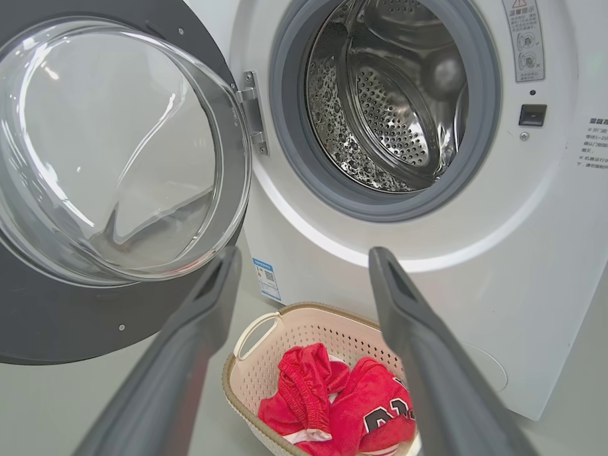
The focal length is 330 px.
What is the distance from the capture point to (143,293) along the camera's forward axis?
41.3 cm

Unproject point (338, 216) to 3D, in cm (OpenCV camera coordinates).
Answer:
(5.9, -2.1, 58.0)

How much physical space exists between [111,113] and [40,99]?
0.06m

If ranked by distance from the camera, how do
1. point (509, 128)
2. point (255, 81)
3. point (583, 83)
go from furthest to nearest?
point (255, 81)
point (509, 128)
point (583, 83)

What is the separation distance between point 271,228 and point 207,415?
399 mm

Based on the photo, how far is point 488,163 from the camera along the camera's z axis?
0.41 meters

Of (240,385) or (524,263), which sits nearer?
(524,263)

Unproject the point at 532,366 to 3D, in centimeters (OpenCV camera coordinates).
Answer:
(33.0, 20.0, 46.1)

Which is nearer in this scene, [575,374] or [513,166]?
[513,166]

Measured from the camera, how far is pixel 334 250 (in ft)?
1.97

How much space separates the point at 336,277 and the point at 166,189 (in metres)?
0.36

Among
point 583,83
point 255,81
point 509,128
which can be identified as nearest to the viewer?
point 583,83

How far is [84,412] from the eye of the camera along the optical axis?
64.5 cm

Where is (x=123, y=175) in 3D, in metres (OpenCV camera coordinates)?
(-0.199, -0.058, 0.353)

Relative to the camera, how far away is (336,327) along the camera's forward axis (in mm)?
605

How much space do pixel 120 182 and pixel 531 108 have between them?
0.45 metres

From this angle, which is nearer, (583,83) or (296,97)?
(583,83)

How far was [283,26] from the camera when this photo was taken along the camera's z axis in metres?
0.46

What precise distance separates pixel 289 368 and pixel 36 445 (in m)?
0.55

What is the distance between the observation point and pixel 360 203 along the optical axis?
0.54 metres

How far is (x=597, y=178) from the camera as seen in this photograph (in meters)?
0.33

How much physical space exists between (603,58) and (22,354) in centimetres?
62.0

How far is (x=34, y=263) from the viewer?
31.5 centimetres
